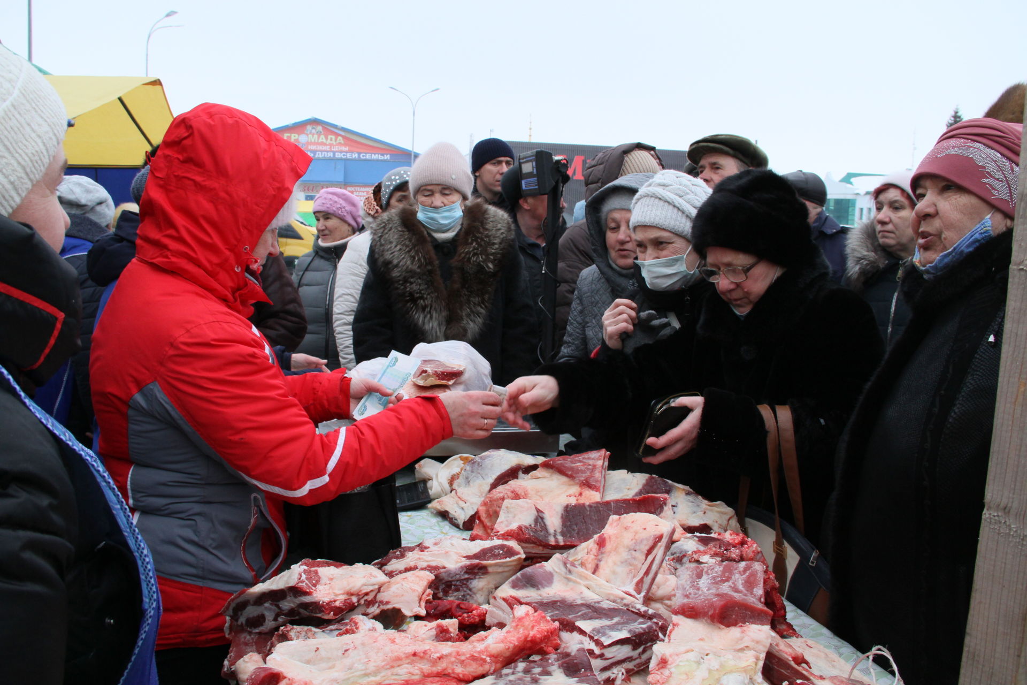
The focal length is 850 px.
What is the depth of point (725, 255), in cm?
186.4
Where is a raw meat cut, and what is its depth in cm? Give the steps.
Position in the image: (566, 522)
Opposite edges: (492, 532), (668, 505)
Span in the image = sqrt((668 - 492)^2 + (532 - 505)^2) = 178 px
Physical span ≈ 33.2 cm
Distance = focal length * physical span / span in the image = 850 * 33.2 / 178 = 158.5 cm
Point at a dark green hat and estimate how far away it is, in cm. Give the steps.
Position in the image: (728, 149)
Opposite edges: (689, 145), (766, 154)
Span in the image = sqrt((766 - 689)^2 + (154 - 145)^2) = 78 px
Physical span ≈ 28.0 cm
Distance = focal length * physical span / span in the image = 850 * 28.0 / 78 = 305.1 cm
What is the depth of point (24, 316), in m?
1.038
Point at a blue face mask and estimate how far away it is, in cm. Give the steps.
Position in the image: (955, 250)
Opposite edges: (920, 272), (990, 227)
Span in the image = sqrt((990 - 920)^2 + (272 - 227)^2) = 83 px
Physical span ≈ 14.1 cm
Distance = focal length * physical span / span in the image = 850 * 14.1 / 83 = 144.4 cm
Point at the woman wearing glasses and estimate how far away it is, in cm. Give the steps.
Position in the image: (734, 355)
Opposite edges: (550, 431), (827, 274)
Span in the image = sqrt((827 - 550)^2 + (431 - 274)^2) = 318 px
Physical span ≈ 68.3 cm
Distance = focal length * physical span / span in the image = 850 * 68.3 / 318 = 182.6 cm
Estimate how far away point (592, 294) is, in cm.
264.5
